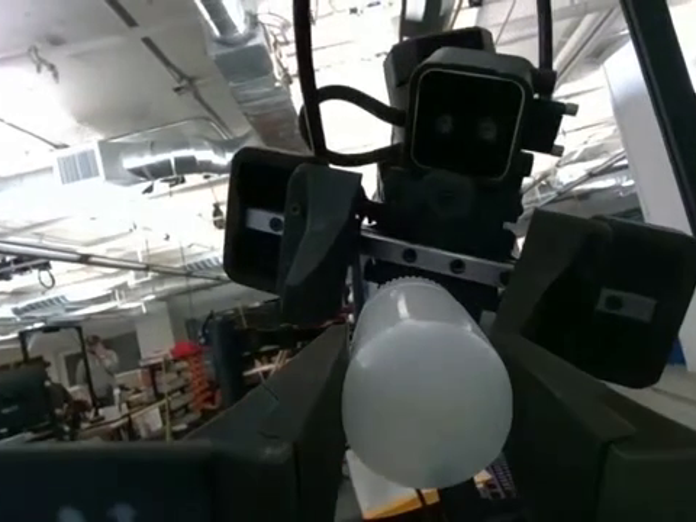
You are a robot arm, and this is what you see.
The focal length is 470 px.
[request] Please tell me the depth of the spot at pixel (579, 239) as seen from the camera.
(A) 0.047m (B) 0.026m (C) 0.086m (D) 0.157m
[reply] (D) 0.157m
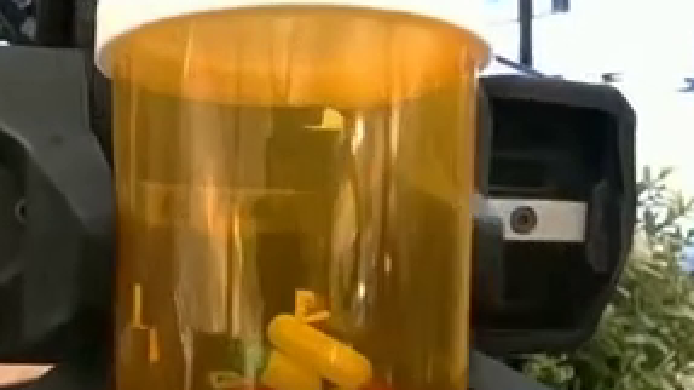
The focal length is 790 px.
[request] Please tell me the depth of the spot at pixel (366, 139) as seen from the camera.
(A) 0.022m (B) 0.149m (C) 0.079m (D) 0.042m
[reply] (C) 0.079m
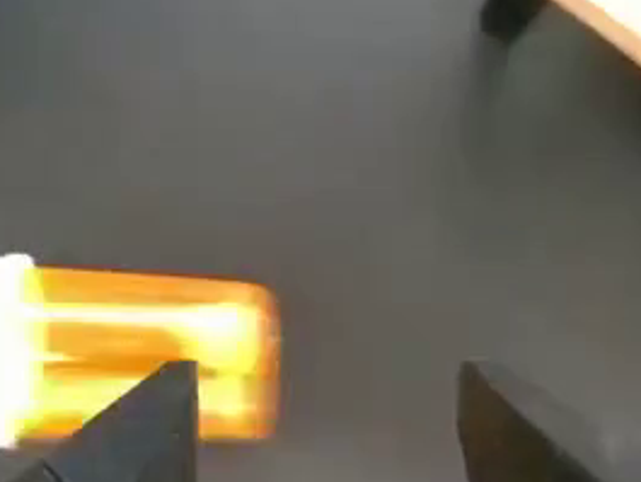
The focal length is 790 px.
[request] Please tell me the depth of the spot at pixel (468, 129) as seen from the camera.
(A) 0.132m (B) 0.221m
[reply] (B) 0.221m
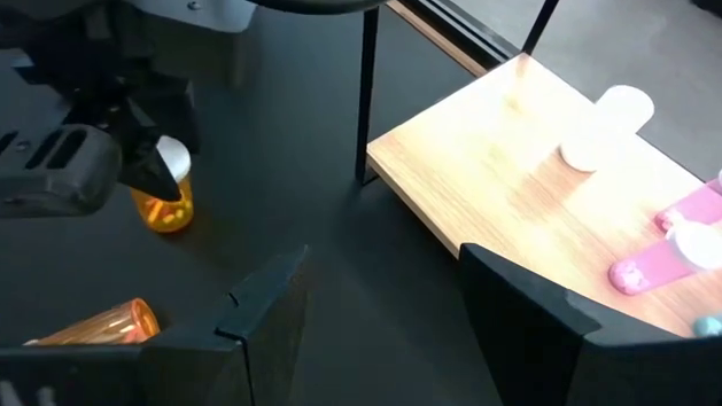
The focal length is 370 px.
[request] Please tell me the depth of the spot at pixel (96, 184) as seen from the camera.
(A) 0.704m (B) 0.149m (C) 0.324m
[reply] (B) 0.149m
